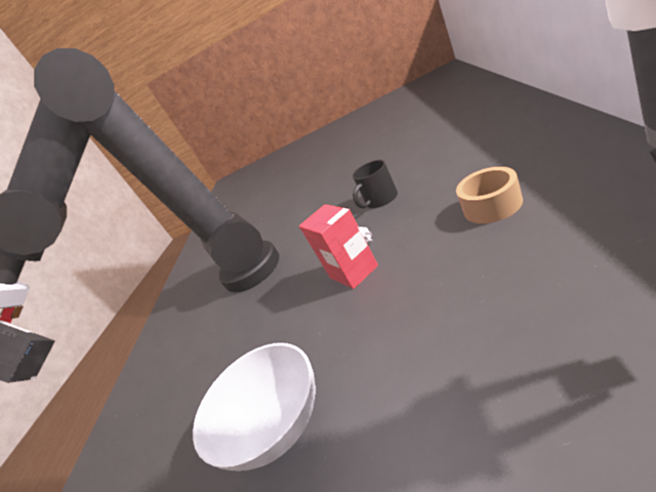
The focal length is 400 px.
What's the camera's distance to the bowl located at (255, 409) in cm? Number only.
56.0
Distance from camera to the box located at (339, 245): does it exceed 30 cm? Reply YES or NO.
YES
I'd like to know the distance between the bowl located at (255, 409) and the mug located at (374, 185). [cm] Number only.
49.3
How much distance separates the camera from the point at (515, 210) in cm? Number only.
64.6
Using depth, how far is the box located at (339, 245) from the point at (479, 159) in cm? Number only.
39.2
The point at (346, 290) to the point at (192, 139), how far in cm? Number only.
120.0
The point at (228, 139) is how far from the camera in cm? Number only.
162.1
